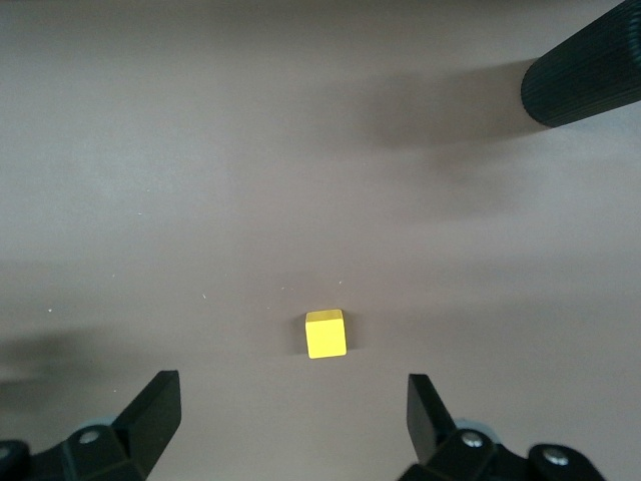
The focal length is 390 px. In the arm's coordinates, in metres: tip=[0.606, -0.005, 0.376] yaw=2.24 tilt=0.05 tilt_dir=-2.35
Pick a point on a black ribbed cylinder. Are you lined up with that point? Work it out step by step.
Black ribbed cylinder: at (586, 77)
Spot straight below the gripper: (314, 265)
Offset right in the image ~ 0.283 m
Offset up in the image ~ 0.207 m
Image right, in the arm's axes = (cos(yaw), sin(yaw)) = (cos(2.24), sin(2.24)) = (-0.620, 0.784)
Image up, in the arm's axes = (-sin(yaw), cos(yaw)) = (-0.784, -0.620)
Move = offset right * image right + offset up * image up = 0.283 * (-0.620, 0.784) + 0.207 * (-0.784, -0.620) = (-0.338, 0.094) m
Target = tip + move = (0.606, -0.005) + (-0.338, 0.094) = (0.268, 0.089) m
Distance to move = sqrt((-0.338)**2 + 0.094**2) = 0.351 m
Lined up (within 0.02 m)? 0.351 >= 0.02, so no
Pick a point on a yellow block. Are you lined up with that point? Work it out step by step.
Yellow block: at (324, 325)
Spot straight below the gripper: (314, 265)
Offset right in the image ~ 0.013 m
Offset up in the image ~ -0.071 m
Image right, in the arm's axes = (cos(yaw), sin(yaw)) = (cos(2.24), sin(2.24)) = (-0.620, 0.784)
Image up, in the arm's axes = (-sin(yaw), cos(yaw)) = (-0.784, -0.620)
Move = offset right * image right + offset up * image up = 0.013 * (-0.620, 0.784) + (-0.071) * (-0.784, -0.620) = (0.048, 0.054) m
Target = tip + move = (0.606, -0.005) + (0.048, 0.054) = (0.654, 0.049) m
Distance to move = sqrt(0.048**2 + 0.054**2) = 0.072 m
Lined up (within 0.02 m)? 0.072 >= 0.02, so no
